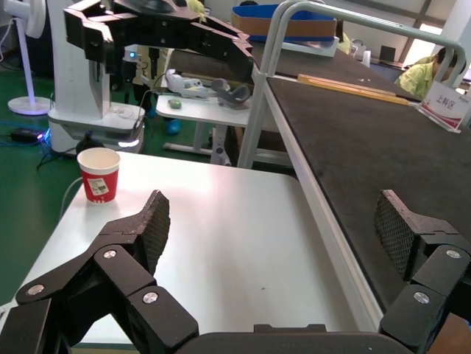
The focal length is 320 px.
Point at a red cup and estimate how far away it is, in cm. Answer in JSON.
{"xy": [97, 158], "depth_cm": 67.0}
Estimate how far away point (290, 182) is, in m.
0.927
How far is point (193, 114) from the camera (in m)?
1.363
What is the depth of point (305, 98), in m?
0.932
